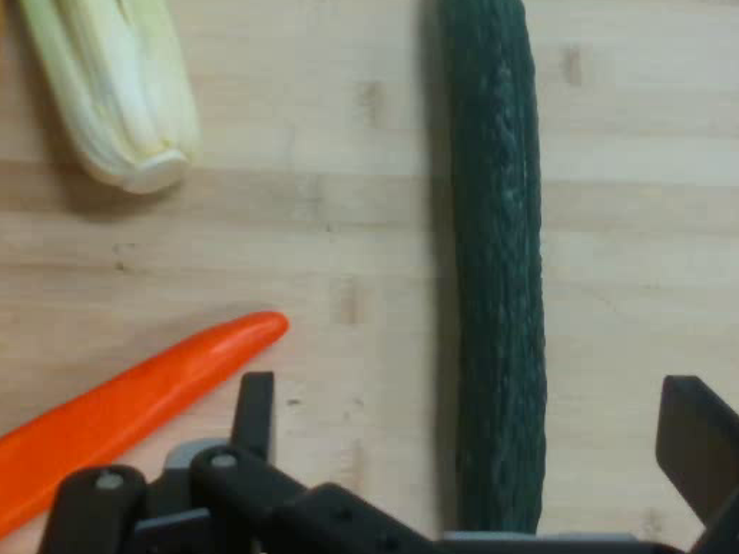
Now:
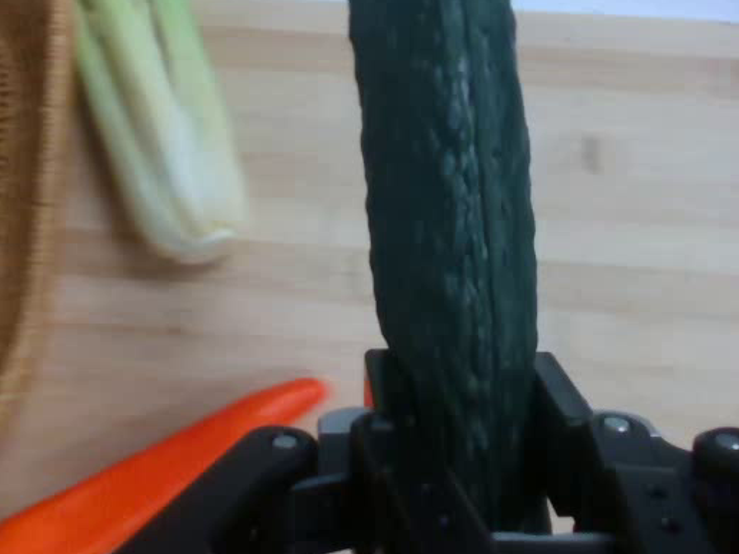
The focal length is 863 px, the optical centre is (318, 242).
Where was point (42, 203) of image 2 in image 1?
out of view
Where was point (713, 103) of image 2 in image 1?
[700, 11]
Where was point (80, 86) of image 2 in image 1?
[17, 4]
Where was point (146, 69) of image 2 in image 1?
out of view
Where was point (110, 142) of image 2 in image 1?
[44, 60]
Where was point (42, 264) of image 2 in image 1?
out of view
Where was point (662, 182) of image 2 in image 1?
[648, 95]
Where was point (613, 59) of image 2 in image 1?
out of view
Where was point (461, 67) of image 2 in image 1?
moved
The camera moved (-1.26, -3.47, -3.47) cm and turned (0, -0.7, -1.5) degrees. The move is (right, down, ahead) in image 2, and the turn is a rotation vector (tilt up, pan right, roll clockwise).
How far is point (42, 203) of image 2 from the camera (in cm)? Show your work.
Same point in image 1: out of view, so can't triangulate
Depth by eye ≈ 35.8 cm
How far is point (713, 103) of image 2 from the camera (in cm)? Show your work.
Same point in image 1: (700, 11)
Lens distortion: small
Corrected for the turn = (700, 11) rotated by (0, 0.7, 1.5) degrees = (719, 20)
Shift in y = 20 − 103 = -83 px
Pixels from centre = 20 − 242 = -222 px
Depth = (focal length × move down − pixels from centre × move ahead) ÷ shift = (863 × (-3.47) − (-222) × (-3.47)) ÷ (-83) = (-2994.61 − 770.34) ÷ (-83) = -3764.95 ÷ (-83) = 45.4 cm
